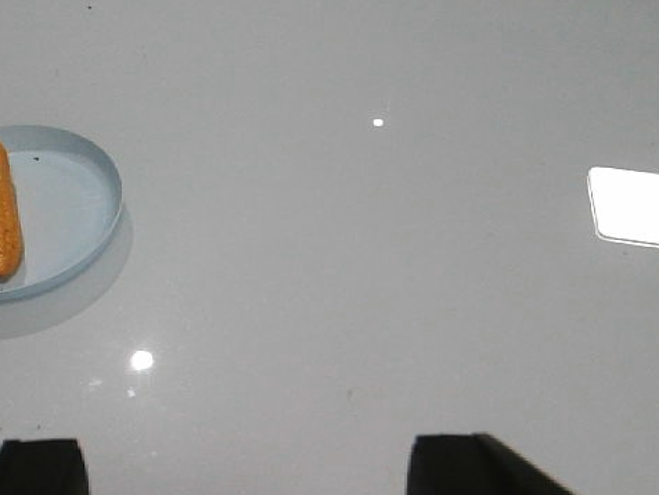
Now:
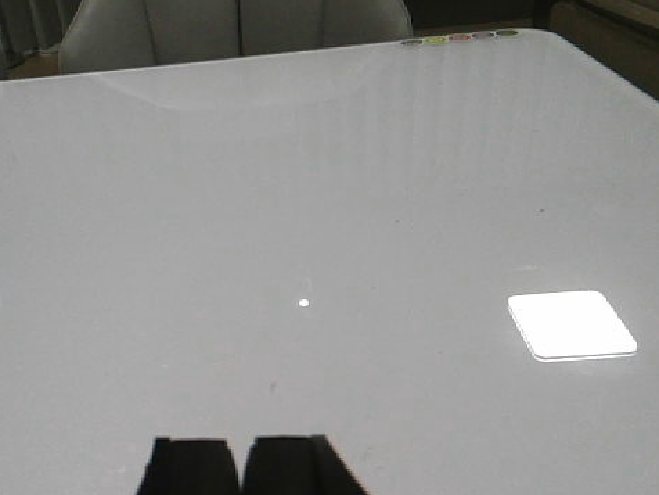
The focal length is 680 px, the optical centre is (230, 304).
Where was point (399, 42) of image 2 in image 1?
out of view
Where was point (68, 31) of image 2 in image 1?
out of view
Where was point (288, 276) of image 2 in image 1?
[384, 274]
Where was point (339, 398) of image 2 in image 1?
[406, 417]
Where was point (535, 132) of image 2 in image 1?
[656, 137]
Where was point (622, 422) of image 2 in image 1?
[623, 492]
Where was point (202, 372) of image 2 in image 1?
[299, 363]
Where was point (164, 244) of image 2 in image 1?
[279, 209]
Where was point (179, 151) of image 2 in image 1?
[303, 83]
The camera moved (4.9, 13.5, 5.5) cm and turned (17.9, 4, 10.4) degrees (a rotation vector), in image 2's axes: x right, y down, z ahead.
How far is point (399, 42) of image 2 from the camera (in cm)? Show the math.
In image 1: out of view, so can't triangulate
Depth by eye: about 83.1 cm
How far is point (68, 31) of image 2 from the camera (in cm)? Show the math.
In image 1: out of view, so can't triangulate
Depth by eye: about 94.0 cm
